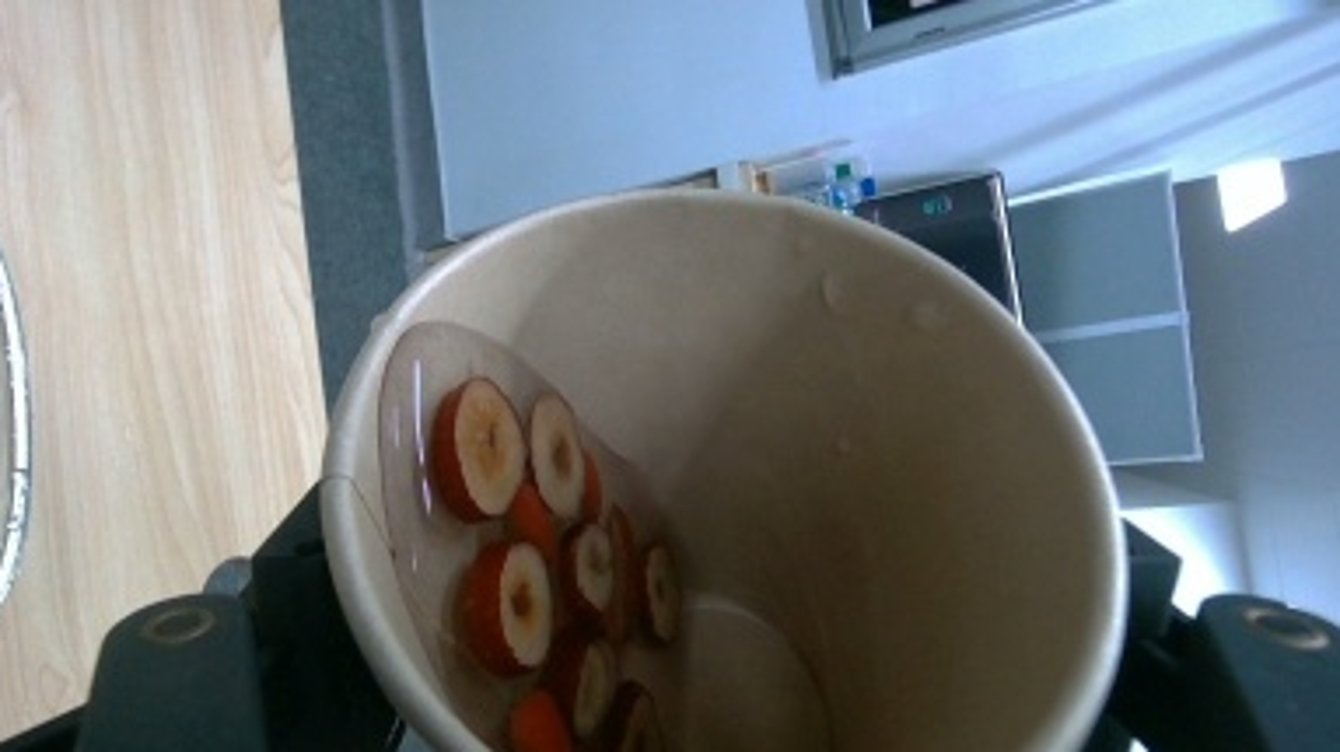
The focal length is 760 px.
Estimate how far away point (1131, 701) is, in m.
0.071
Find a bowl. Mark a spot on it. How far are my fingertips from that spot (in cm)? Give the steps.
Where the fingertips would meet: pixel (669, 464), depth ≈ 11.2 cm
Bowl: pixel (837, 410), depth ≈ 10.9 cm
Ahead = object depth - fingertip depth = 10.9 - 11.2 = -0.3 cm
Right of the fingertips ≈ 2.4 cm
Down from the fingertips ≈ -0.8 cm
Total distance = √(ahead² + right² + down²) = √((-0.3)² + 2.4² + (-0.8)²) = 2.5 cm
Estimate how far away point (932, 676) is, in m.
0.090
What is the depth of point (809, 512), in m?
0.123
